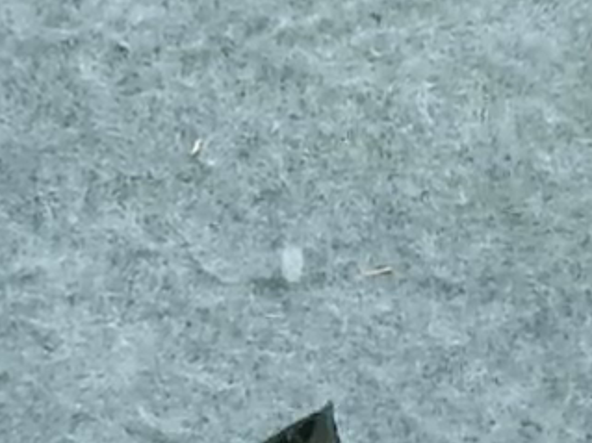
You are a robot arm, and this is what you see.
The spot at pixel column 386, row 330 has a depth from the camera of 0.143 m.
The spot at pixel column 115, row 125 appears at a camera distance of 0.152 m.
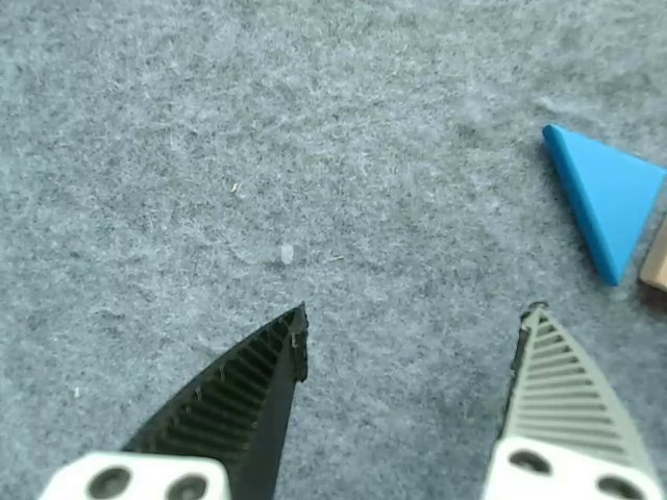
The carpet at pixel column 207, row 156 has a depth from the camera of 0.145 m.
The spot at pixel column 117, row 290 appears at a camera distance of 0.149 m.
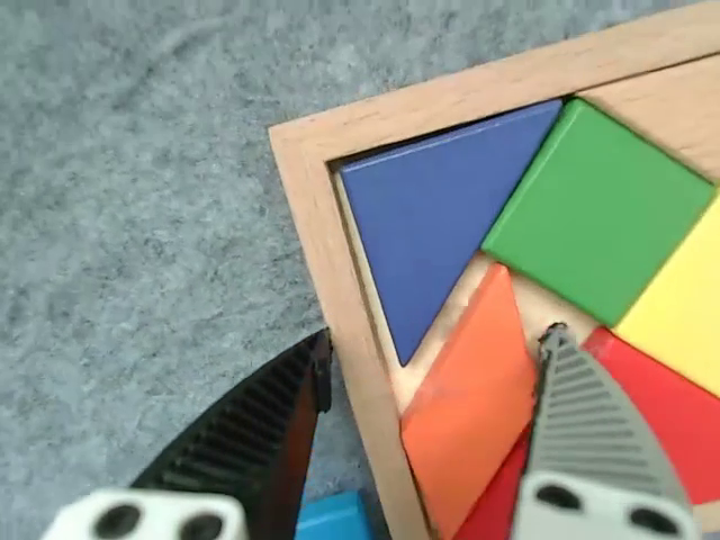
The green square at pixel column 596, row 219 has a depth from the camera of 0.106 m.
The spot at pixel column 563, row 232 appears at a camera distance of 0.107 m.
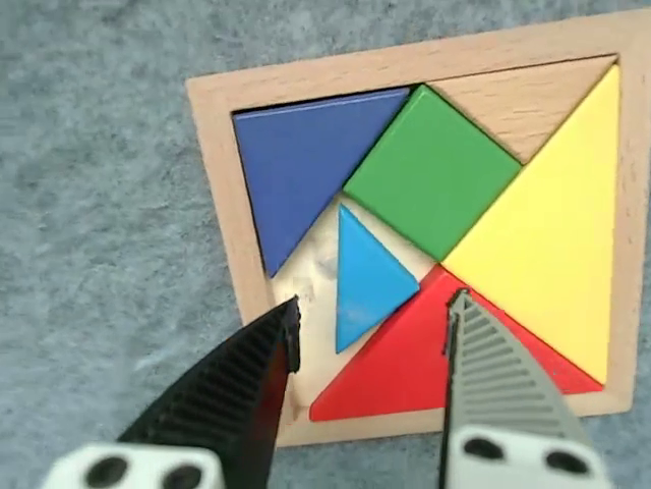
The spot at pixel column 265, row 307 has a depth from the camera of 0.141 m.
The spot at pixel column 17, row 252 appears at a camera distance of 0.145 m.
